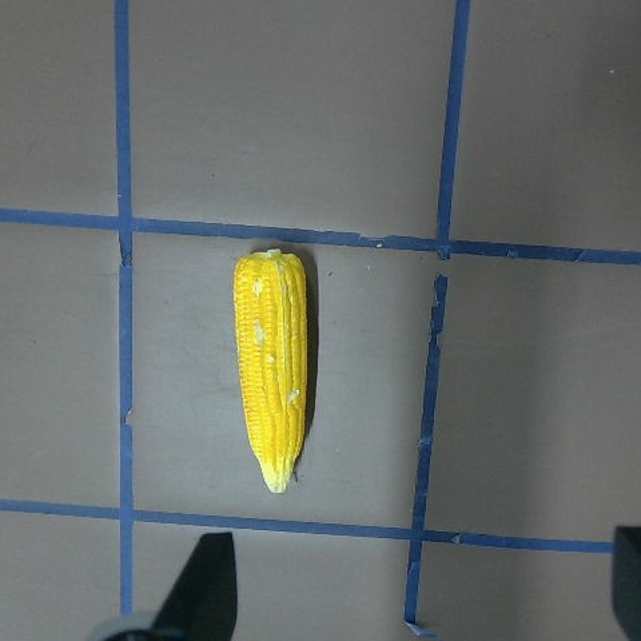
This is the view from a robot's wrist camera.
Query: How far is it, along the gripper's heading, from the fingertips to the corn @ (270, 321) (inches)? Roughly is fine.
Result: 11 in
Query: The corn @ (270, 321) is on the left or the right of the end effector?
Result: left
